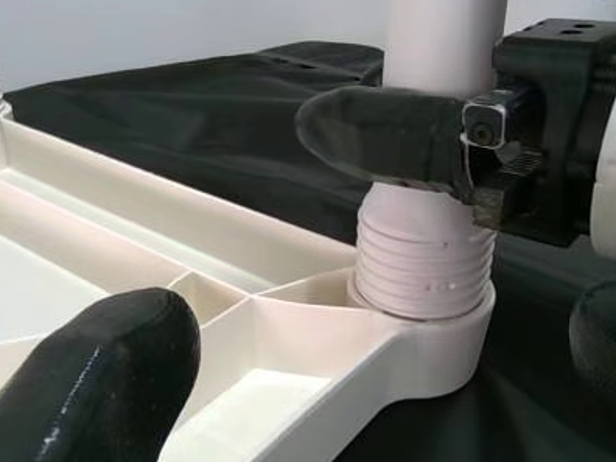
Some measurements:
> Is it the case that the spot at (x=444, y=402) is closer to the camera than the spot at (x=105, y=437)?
No
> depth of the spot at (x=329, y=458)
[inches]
7.9
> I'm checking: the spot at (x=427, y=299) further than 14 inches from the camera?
No
